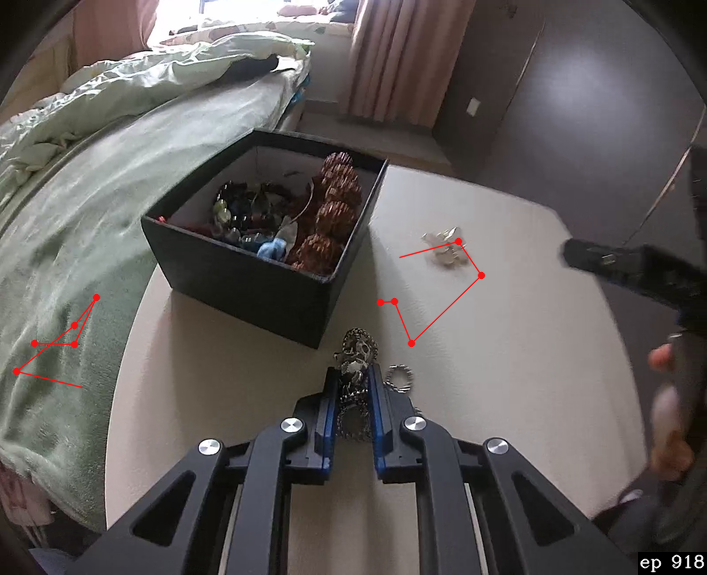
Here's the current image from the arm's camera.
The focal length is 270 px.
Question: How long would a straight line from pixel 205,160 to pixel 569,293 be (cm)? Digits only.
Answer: 33

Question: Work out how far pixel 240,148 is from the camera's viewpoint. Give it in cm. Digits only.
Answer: 15

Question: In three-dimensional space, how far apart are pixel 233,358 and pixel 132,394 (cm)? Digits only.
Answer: 7

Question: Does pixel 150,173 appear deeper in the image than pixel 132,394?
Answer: yes

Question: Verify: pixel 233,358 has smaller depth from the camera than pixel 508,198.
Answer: yes

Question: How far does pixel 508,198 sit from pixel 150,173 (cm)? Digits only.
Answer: 42

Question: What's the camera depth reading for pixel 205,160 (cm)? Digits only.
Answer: 13

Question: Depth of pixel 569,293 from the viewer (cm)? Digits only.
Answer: 21

